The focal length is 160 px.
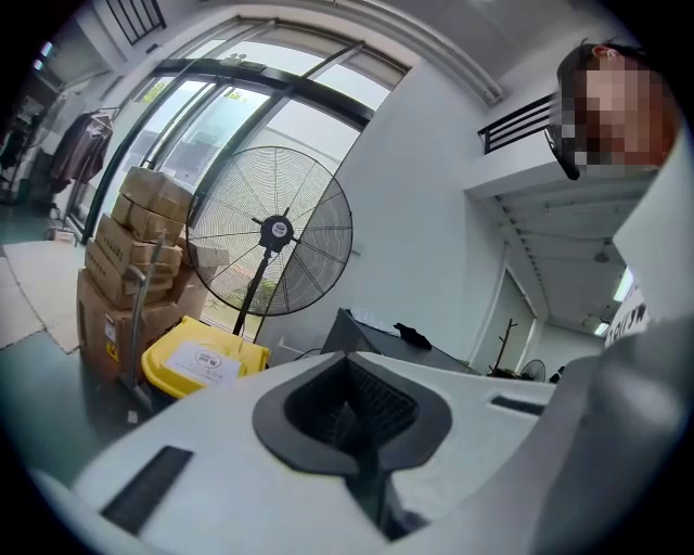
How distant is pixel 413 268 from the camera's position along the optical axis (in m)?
1.274

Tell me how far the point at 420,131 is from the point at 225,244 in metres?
1.858

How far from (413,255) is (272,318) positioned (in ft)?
3.768

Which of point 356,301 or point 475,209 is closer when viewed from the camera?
point 356,301

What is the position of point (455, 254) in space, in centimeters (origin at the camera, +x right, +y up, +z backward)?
(105.1, 21.2, -141.2)

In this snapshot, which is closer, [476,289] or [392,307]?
[392,307]

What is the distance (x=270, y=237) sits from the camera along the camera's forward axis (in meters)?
0.677

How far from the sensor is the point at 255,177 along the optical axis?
585mm

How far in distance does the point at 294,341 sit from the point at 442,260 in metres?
1.406

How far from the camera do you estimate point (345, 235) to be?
85.0 centimetres

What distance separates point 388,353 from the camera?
0.431 m

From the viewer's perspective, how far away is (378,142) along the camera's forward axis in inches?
43.26

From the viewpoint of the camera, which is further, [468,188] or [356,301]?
[468,188]

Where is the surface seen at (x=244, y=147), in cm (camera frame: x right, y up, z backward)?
(-92.9, 115.8, -110.4)

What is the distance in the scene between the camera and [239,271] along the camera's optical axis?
66.0 centimetres

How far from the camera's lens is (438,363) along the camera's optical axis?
517mm

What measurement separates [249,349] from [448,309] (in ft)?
5.391
